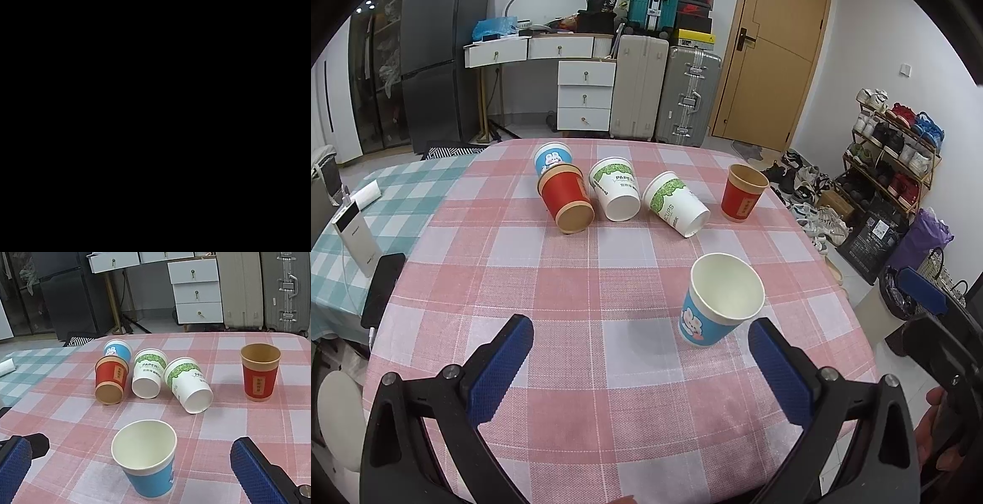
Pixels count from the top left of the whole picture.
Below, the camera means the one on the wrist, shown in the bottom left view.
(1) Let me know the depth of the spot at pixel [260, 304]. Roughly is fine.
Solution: 1.53 m.
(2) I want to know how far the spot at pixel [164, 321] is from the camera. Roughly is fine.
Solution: 2.21 m.
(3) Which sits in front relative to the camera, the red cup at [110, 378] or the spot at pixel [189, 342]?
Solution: The red cup at [110, 378].
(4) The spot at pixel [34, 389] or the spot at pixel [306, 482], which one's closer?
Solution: The spot at pixel [306, 482].
